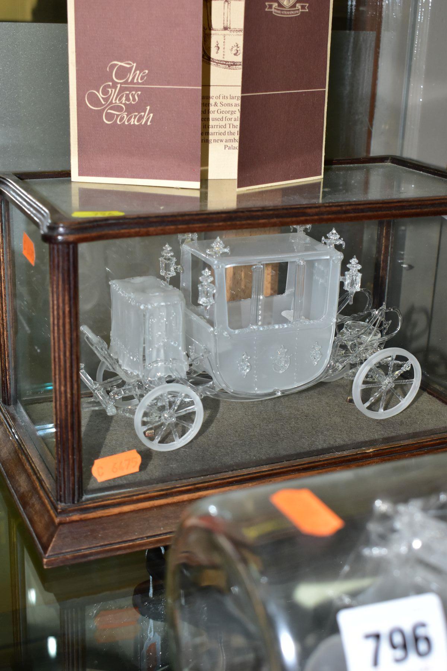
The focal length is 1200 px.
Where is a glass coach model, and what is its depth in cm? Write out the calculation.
Location: (244, 336)
Edges: (94, 349), (399, 320)
Size in the image = √((399 − 94)² + (349 − 320)²) = 306 px
Actual size ≈ 16.6 cm
Depth = focal length × actual size / size in the image = 1200 × 16.6 / 306 = 65.1 cm
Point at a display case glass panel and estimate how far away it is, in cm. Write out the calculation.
Location: (30, 333)
Edges: (16, 208), (52, 472)
Size in the image = √((52 − 16)² + (472 − 208)²) = 266 px
Actual size ≈ 13.9 cm
Depth = focal length × actual size / size in the image = 1200 × 13.9 / 266 = 62.7 cm
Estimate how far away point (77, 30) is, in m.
0.597
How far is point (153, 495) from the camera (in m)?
0.596
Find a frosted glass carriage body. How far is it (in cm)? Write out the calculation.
Location: (276, 319)
Edges: (222, 388), (311, 239)
Size in the image = √((311 − 222)² + (388 − 239)²) = 174 px
Actual size ≈ 9.4 cm
Depth = focal length × actual size / size in the image = 1200 × 9.4 / 174 = 64.8 cm
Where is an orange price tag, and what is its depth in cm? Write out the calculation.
Location: (307, 512)
Edges: (273, 494), (338, 530)
Size in the image = √((338 − 273)² + (530 − 494)²) = 74 px
Actual size ≈ 2.8 cm
Depth = focal length × actual size / size in the image = 1200 × 2.8 / 74 = 45.4 cm
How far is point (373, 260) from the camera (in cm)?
75.5
